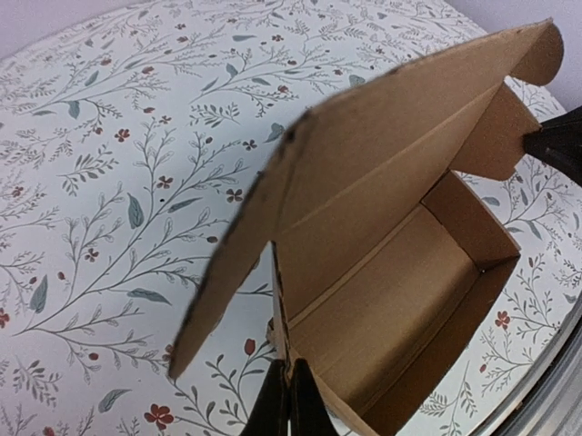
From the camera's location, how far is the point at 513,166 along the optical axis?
0.587 ft

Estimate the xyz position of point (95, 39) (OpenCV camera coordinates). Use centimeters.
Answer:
(-28.6, -25.9, 35.1)

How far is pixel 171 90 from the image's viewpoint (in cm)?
30.4

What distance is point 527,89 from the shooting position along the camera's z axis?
41.3cm

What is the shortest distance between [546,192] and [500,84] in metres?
0.261

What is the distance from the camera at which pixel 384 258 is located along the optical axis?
0.232 meters

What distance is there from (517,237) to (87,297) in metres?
0.400

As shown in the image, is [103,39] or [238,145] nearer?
[238,145]

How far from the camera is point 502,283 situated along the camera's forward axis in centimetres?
19.4

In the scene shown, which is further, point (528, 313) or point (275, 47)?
point (275, 47)

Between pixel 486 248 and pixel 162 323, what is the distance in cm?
26.4

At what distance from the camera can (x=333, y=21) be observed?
40.8 centimetres

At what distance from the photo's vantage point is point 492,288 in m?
0.202

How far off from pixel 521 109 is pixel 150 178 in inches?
11.24

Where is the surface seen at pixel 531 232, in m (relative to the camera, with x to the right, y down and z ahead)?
(0.266, 0.021, 0.267)

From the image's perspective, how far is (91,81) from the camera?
0.306 meters

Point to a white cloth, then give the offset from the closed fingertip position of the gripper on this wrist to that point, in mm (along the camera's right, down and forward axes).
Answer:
(109, 182), offset (-160, -81, 153)

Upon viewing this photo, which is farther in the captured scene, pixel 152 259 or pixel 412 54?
pixel 412 54
